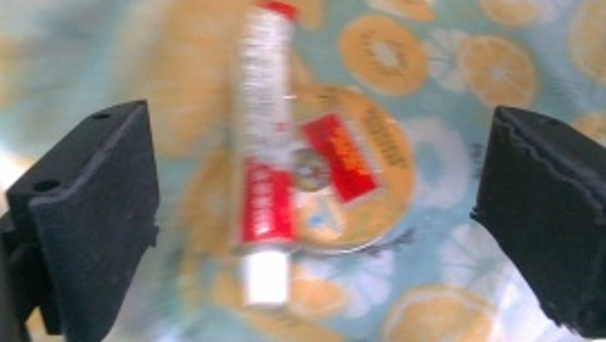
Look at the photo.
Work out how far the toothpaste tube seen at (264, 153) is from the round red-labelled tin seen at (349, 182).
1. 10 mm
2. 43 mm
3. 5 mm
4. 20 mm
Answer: 2
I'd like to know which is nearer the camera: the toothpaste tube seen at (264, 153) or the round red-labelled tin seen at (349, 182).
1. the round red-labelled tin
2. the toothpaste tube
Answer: 2
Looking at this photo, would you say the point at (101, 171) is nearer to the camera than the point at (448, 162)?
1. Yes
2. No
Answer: 1
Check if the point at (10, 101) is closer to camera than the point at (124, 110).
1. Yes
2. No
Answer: 2
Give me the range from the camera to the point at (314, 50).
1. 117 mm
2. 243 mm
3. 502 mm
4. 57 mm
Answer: 2
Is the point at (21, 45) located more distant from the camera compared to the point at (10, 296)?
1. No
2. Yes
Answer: 2
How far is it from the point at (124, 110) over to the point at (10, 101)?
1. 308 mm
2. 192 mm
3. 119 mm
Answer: 3
